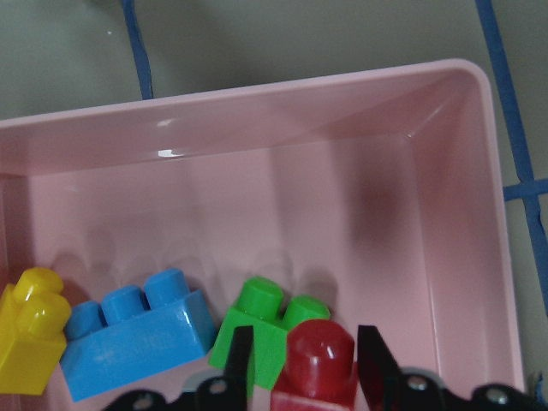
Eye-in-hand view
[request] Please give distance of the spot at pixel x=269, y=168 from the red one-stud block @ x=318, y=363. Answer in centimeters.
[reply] 16 cm
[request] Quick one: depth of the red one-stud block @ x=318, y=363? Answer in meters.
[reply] 0.15 m
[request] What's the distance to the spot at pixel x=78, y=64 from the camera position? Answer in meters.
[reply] 0.30 m
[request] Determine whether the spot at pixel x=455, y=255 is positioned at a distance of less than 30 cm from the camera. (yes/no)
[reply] yes
